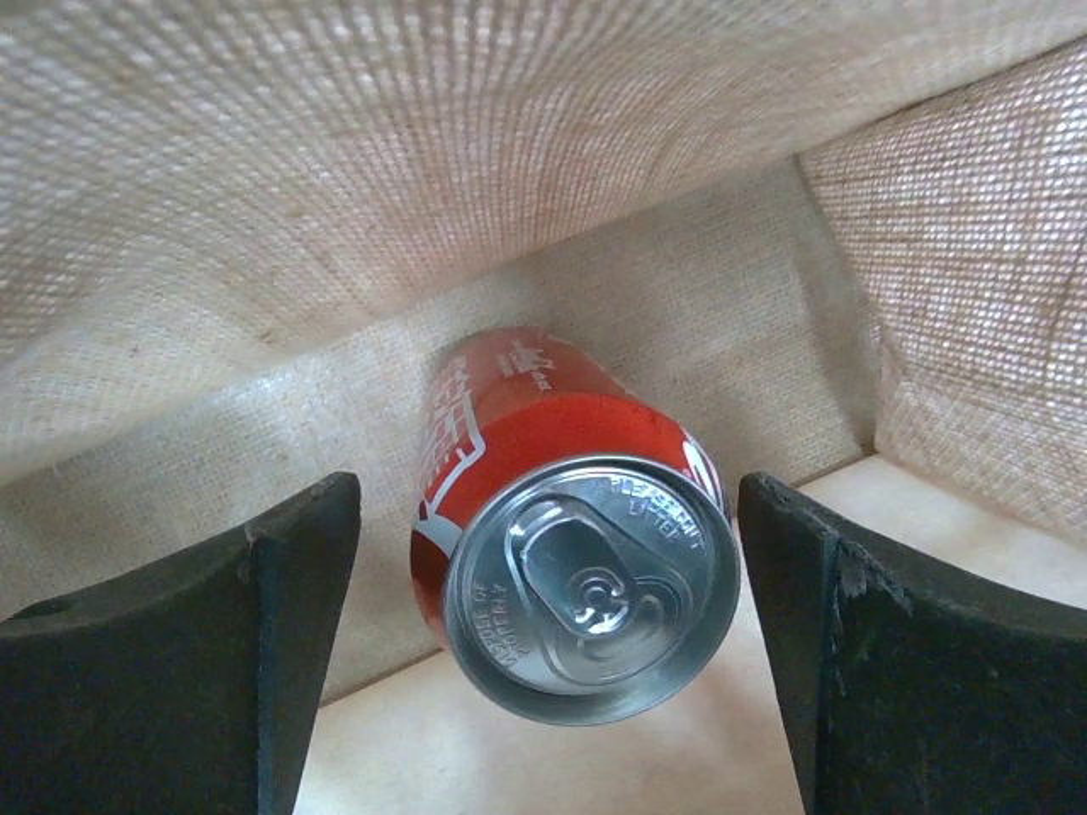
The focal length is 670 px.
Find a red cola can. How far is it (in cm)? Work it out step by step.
Location: (574, 559)
Endpoints: (418, 511), (737, 547)
Span in the image = sqrt((737 - 418)**2 + (547 - 511)**2) = 321 px
Actual span ~ 5.9 cm
Distance from the camera = focal length * actual span / span in the image = 670 * 5.9 / 321 = 12.3 cm
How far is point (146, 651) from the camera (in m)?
0.073
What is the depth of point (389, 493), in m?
0.220
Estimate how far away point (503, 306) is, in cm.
21.0
